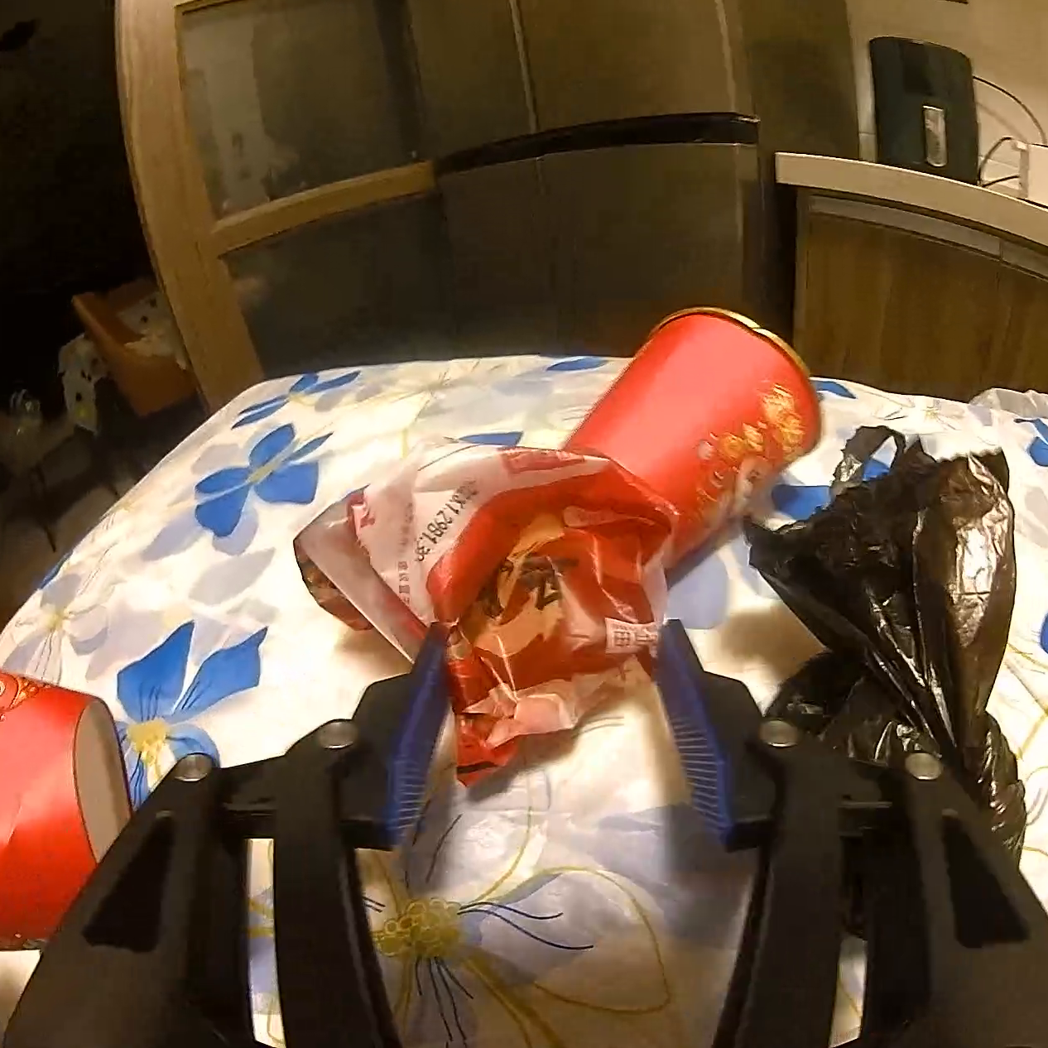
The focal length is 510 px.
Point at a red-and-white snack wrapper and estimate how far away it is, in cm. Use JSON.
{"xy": [537, 552], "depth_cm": 11.3}
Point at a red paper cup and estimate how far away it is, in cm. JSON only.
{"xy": [712, 406], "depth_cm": 14.8}
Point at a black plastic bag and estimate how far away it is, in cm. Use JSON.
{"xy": [900, 574], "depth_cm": 9.1}
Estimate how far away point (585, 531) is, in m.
0.12
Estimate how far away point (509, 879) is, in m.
0.10
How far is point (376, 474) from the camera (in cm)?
23.9
